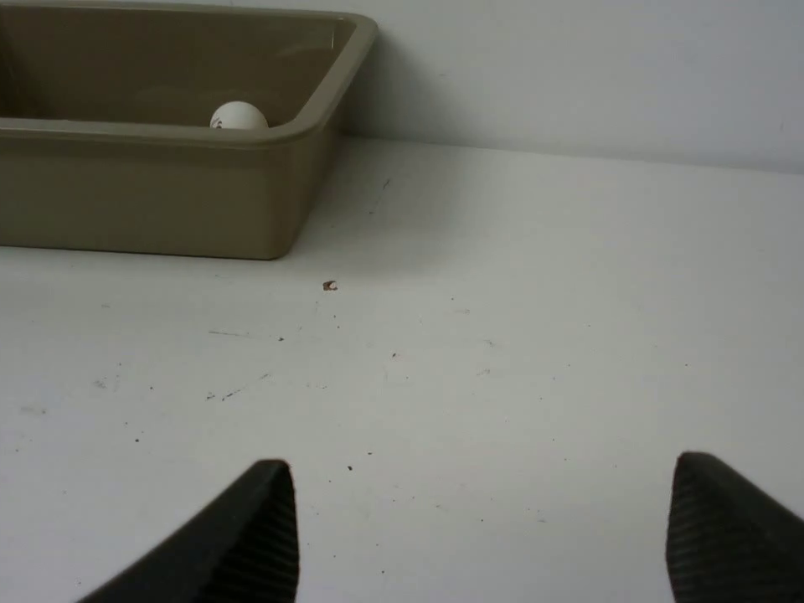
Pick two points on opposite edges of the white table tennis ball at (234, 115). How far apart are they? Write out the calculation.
Physical size ≈ 3.4 cm
Edges: (213, 115), (263, 115)
Size in the image = 263 − 213 = 50 px
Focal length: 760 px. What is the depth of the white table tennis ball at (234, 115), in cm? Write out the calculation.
Distance from the camera = focal length × physical size / size in the image = 760 × 3.4 / 50 = 51.7 cm
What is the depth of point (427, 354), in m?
0.379
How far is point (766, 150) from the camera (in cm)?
55.5
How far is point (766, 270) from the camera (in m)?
0.446
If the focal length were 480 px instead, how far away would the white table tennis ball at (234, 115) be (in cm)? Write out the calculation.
Distance from the camera = focal length × physical size / size in the image = 480 × 3.4 / 50 = 32.6 cm
